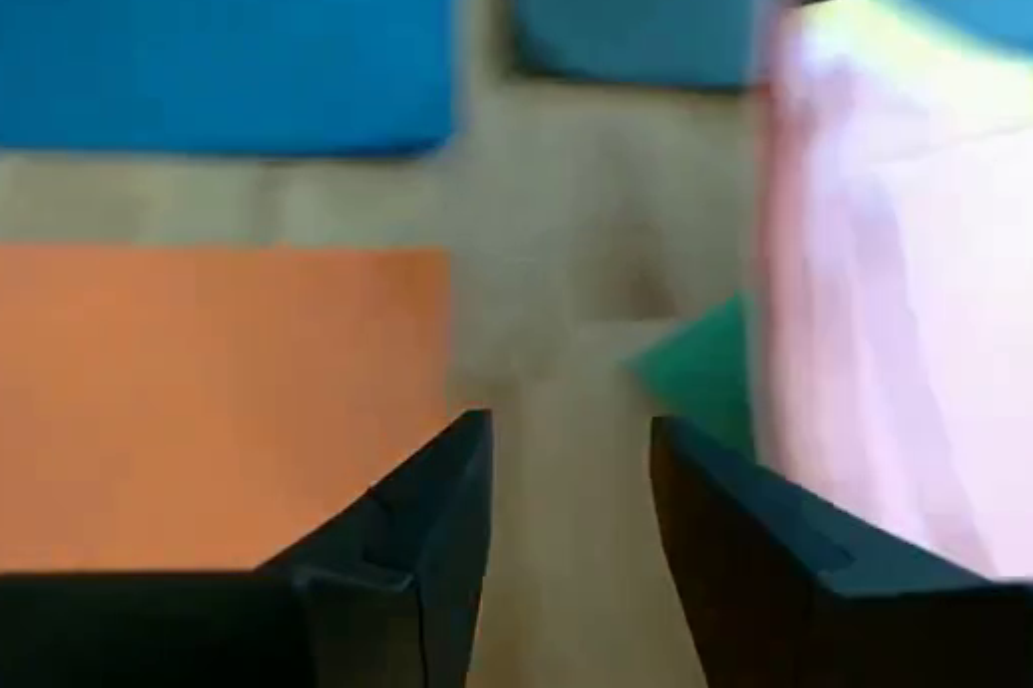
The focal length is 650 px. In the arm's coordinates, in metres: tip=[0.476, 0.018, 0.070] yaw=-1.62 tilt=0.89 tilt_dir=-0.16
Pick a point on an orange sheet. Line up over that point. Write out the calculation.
Orange sheet: at (148, 401)
Spot straight below the gripper: (514, 541)
Offset right in the picture ≈ -0.105 m
Offset up in the picture ≈ 0.034 m
Picture right, in the arm's axes = (cos(yaw), sin(yaw)) = (cos(-1.62), sin(-1.62)) = (-0.049, -0.999)
Picture up, in the arm's axes = (-sin(yaw), cos(yaw)) = (0.999, -0.049)
Move = offset right × picture right + offset up × picture up = -0.105 × (-0.049, -0.999) + 0.034 × (0.999, -0.049) = (0.039, 0.103) m
Target = tip + move = (0.476, 0.018) + (0.039, 0.103) = (0.515, 0.121) m
Length of the move = √(0.039² + 0.103²) = 0.110 m
Already lined up (within 0.02 m)? 0.110 ≥ 0.02, so no
